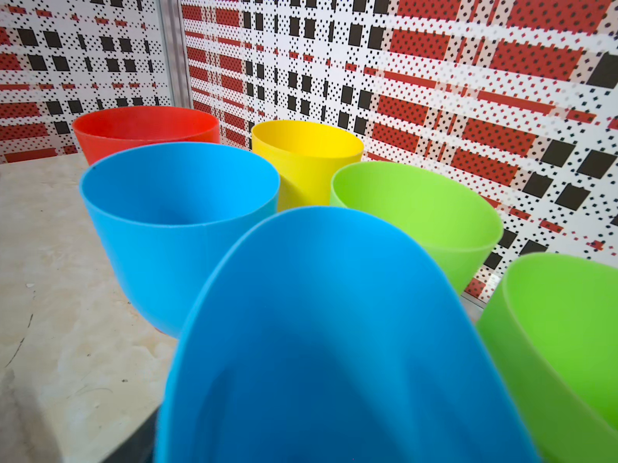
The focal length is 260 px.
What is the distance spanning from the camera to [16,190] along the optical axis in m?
0.38

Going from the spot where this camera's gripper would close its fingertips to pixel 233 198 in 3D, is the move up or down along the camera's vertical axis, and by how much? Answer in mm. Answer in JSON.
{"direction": "up", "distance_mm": 69}

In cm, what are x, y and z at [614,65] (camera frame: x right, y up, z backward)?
(25.6, 13.0, -21.0)

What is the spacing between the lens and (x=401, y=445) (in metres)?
0.07

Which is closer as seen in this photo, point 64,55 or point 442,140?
point 442,140

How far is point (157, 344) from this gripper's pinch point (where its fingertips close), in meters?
0.20

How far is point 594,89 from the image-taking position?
0.730ft

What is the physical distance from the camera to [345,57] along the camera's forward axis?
0.36m

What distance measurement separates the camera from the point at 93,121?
17.4 cm

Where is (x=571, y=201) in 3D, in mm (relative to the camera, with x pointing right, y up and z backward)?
(270, 29, -261)

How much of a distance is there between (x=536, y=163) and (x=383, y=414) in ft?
1.02

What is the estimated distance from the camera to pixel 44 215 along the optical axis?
0.35 metres

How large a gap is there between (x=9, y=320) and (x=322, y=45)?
1.489 ft

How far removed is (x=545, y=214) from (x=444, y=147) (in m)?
0.13

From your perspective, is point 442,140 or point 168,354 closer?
point 168,354

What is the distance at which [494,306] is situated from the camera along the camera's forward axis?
8.9cm

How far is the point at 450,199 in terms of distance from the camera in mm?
153

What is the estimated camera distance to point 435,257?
104 mm

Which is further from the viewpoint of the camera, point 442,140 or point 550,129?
point 442,140

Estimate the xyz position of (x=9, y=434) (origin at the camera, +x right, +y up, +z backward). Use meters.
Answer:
(-0.194, -0.122, -0.173)

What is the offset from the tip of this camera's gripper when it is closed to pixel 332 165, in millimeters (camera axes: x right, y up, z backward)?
(13, 89, -69)

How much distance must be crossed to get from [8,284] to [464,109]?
1.660ft

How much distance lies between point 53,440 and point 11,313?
0.432 feet

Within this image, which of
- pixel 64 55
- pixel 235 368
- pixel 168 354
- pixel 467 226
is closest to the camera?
pixel 235 368

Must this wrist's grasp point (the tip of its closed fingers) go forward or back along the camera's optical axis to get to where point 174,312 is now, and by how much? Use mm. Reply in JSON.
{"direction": "forward", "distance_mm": 22}

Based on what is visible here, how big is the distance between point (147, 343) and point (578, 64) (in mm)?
444

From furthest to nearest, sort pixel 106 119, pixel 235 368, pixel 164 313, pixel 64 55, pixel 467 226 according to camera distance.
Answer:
pixel 64 55 > pixel 106 119 > pixel 467 226 > pixel 164 313 > pixel 235 368
